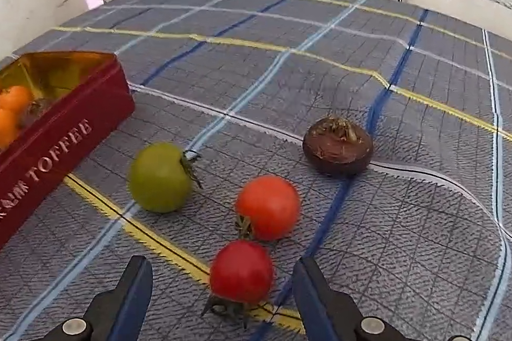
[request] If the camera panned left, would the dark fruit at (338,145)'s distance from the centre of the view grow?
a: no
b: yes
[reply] b
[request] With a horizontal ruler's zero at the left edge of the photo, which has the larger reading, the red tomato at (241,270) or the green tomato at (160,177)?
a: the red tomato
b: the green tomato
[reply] a
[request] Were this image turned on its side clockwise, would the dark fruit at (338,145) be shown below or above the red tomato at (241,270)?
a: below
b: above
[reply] a
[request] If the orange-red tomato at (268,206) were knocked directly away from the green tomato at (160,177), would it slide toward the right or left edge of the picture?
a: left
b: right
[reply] b
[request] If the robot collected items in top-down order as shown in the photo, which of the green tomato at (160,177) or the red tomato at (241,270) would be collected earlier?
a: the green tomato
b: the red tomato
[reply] a
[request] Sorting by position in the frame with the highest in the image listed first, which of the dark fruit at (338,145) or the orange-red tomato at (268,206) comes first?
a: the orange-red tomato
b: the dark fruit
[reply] b
